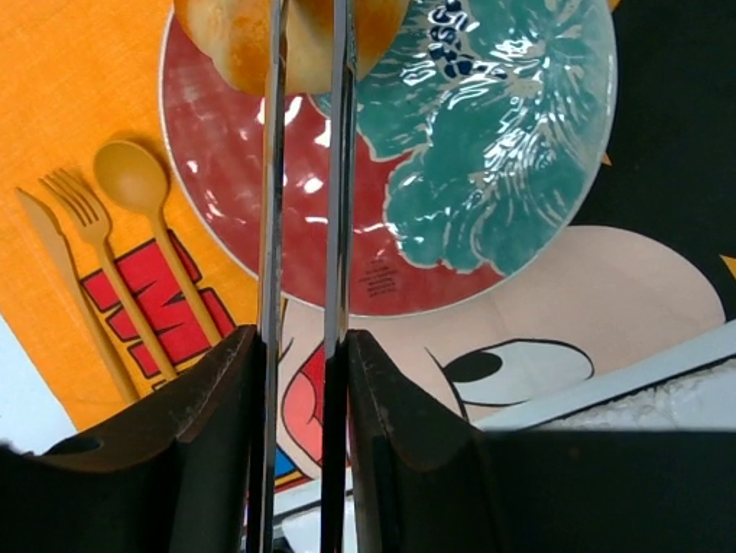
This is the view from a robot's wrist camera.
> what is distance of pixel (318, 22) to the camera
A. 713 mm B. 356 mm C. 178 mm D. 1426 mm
C.
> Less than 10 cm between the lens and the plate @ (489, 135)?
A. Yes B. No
B.
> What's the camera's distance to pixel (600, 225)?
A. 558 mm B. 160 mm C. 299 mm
C.
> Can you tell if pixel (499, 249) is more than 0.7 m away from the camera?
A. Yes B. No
B.
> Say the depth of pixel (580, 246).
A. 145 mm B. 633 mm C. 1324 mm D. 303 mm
D.
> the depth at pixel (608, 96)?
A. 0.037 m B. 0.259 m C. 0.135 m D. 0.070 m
B.
